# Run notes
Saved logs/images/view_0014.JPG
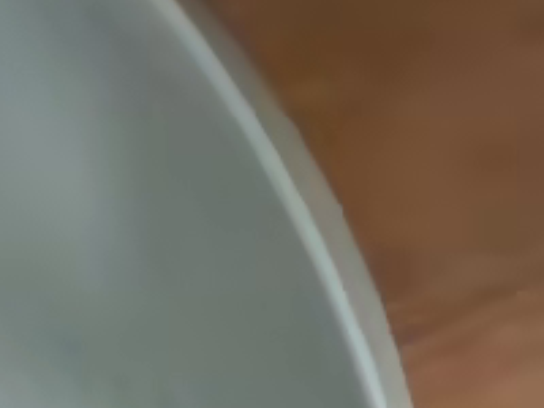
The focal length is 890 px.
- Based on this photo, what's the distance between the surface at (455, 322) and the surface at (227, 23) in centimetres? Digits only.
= 13
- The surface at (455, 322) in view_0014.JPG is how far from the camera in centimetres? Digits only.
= 31
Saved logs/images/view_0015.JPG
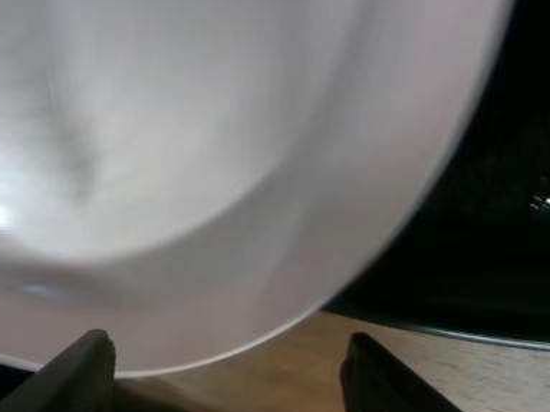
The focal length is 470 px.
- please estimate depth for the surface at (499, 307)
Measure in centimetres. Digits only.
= 12
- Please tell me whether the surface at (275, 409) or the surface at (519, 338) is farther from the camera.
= surface at (275, 409)
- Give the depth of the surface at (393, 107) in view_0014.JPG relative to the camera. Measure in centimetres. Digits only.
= 30
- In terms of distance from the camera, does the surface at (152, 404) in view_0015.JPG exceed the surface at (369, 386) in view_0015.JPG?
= Yep.
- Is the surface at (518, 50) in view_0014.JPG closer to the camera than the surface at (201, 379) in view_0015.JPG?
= Nope.
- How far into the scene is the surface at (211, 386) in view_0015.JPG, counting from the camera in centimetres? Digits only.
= 21
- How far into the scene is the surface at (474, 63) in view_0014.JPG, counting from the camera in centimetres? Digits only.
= 29
